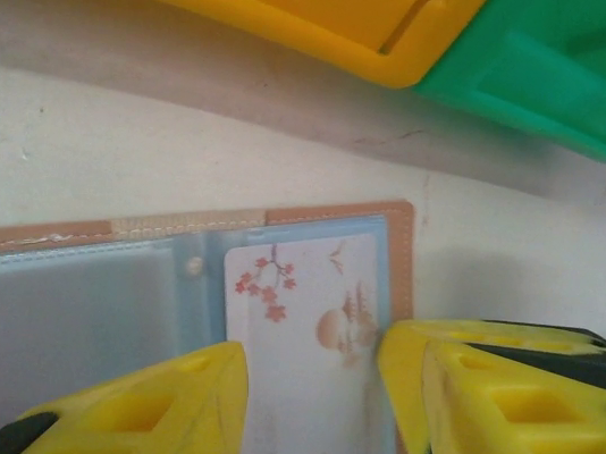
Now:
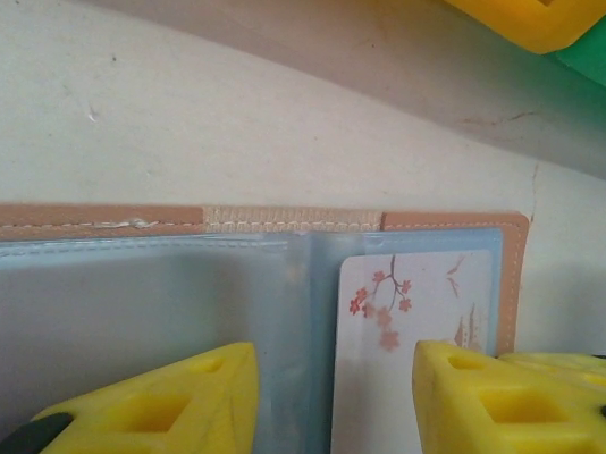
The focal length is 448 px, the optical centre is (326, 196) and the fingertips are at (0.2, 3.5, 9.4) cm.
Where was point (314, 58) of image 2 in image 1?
[213, 99]
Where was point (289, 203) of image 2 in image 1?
[186, 210]
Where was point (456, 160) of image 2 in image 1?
[346, 173]
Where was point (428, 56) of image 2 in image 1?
[318, 91]
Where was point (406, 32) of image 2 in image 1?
[297, 73]
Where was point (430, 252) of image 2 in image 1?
[311, 239]
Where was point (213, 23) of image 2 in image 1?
[124, 77]
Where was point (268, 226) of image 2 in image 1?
[169, 230]
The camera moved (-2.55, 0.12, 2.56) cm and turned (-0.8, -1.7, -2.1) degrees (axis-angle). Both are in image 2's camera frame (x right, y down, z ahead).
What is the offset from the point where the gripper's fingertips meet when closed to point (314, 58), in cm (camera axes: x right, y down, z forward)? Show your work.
In image 1: (213, 99)
Lens distortion: small
With the camera's turn undone = (213, 99) rotated by (0.8, 1.7, 2.1) degrees = (230, 89)
Parallax in x = 230 − 314 = -84 px
Pixels from centre = 230 − 326 = -96 px
Depth = (focal length × move right − pixels from centre × move ahead) / parallax = (448 × (-2.55) − (-96) × 2.56) / (-84) = (-1142.4 − (-245.76)) / (-84) = -896.64 / (-84) = 10.7 cm
Right of the camera = (x − centre x) × depth / focal length = (314 − 326) × 10.7 / 448 = -0.3 cm
Down from the camera = (y − centre y) × depth / focal length = (58 − 196) × 10.7 / 448 = -3.3 cm
Offset = (right, down, depth) − fingertips = (-0.3, -3.3, 10.7) − (0.2, 3.5, 9.4) = (-0.5, -6.8, 1.3) cm
Between the fingers? no
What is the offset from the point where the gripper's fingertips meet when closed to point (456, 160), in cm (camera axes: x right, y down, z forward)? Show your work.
In image 1: (346, 173)
Lens distortion: small
With the camera's turn undone = (346, 173) rotated by (0.8, 1.7, 2.1) degrees = (360, 168)
Parallax in x = 360 − 456 = -96 px
Pixels from centre = 360 − 326 = 34 px
Depth = (focal length × move right − pixels from centre × move ahead) / parallax = (448 × (-2.55) − 34 × 2.56) / (-96) = (-1142.4 − 87.04) / (-96) = -1229.44 / (-96) = 12.8 cm
Right of the camera = (x − centre x) × depth / focal length = (456 − 326) × 12.8 / 448 = 3.7 cm
Down from the camera = (y − centre y) × depth / focal length = (160 − 196) × 12.8 / 448 = -1.0 cm
Offset = (right, down, depth) − fingertips = (3.7, -1.0, 12.8) − (0.2, 3.5, 9.4) = (3.5, -4.5, 3.4) cm
Between the fingers? no
